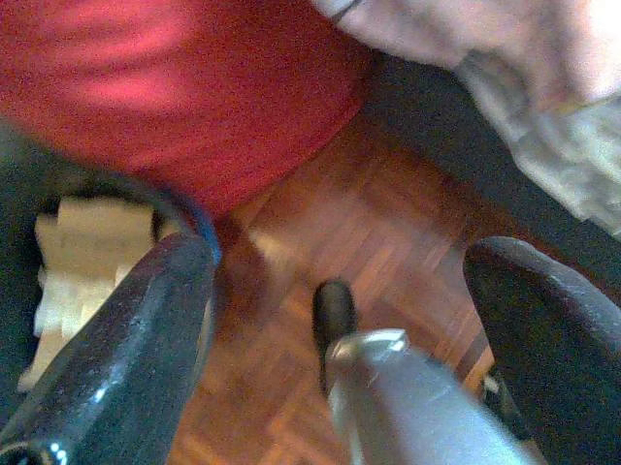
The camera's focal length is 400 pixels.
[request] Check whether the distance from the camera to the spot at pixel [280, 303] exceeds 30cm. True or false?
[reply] True.
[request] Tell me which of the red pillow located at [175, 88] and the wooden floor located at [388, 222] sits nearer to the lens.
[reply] The red pillow.
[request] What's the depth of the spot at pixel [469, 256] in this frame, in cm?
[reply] 10cm.
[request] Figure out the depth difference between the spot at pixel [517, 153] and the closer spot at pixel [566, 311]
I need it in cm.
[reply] 38cm.
